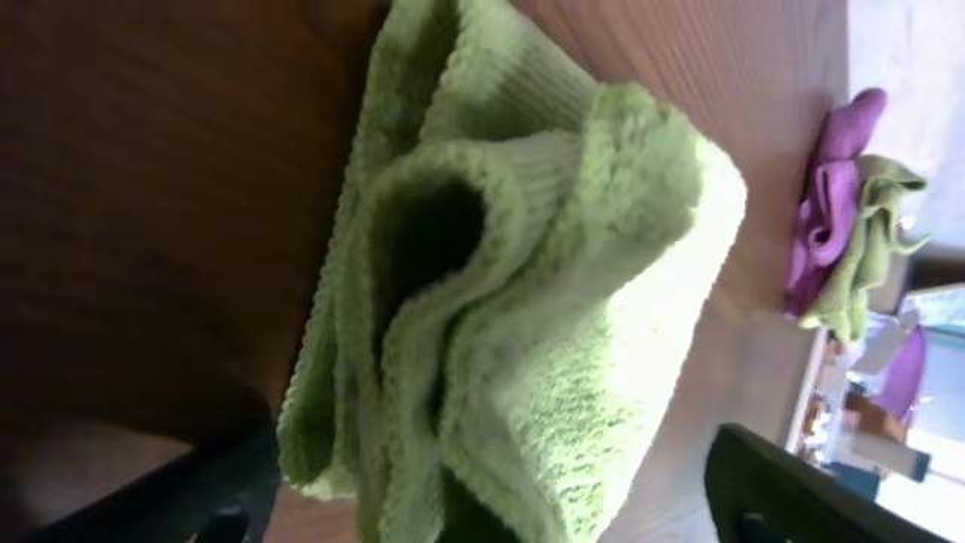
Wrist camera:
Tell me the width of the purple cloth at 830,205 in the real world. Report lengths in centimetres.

Around 5 cm

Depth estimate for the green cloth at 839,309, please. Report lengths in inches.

Around 20 in

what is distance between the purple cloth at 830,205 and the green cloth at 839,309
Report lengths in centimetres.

Around 12 cm

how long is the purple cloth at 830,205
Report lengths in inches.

Around 10 in

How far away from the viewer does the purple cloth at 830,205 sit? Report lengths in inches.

Around 19 in

